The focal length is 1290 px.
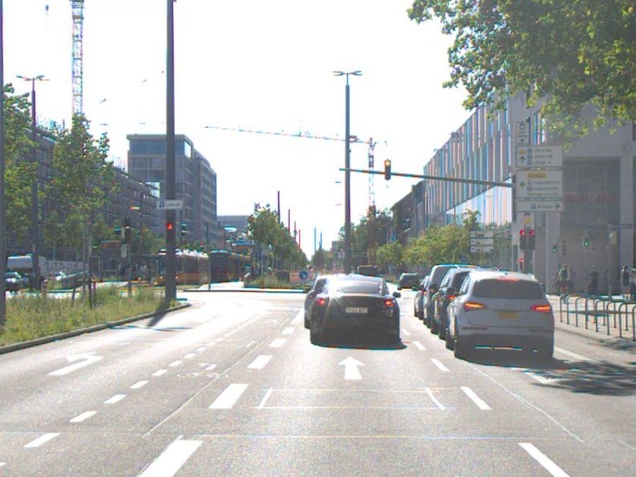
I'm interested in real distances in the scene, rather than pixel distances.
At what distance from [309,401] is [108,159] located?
26.3 meters

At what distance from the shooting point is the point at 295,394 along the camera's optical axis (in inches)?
653

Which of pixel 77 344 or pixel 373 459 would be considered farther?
pixel 77 344

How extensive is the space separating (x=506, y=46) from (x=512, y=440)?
21256 millimetres

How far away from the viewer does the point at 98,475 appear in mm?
9776

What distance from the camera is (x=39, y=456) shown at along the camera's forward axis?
10673mm

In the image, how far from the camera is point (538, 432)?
42.0 feet

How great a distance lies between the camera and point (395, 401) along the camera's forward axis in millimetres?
15638

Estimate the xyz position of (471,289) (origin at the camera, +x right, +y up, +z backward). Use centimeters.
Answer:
(295, -94, -2461)

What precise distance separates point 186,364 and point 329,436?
30.4 feet

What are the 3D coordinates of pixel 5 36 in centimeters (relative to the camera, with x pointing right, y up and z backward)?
(-625, 385, -2621)

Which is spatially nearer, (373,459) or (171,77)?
(373,459)

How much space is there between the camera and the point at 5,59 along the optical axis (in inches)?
1032

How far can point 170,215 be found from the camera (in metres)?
55.7

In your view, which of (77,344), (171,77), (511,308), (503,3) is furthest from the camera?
(171,77)

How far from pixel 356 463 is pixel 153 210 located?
45.8 m

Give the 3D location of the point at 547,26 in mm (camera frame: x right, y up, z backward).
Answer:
(6032, 5310, -33794)

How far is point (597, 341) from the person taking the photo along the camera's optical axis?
31.2m

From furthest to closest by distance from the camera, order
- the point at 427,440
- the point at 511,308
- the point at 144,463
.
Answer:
the point at 511,308, the point at 427,440, the point at 144,463

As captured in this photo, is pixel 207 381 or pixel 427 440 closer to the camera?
pixel 427 440

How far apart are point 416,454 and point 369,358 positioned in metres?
12.5

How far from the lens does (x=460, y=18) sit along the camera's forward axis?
3362cm

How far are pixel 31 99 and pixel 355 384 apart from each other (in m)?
15.1
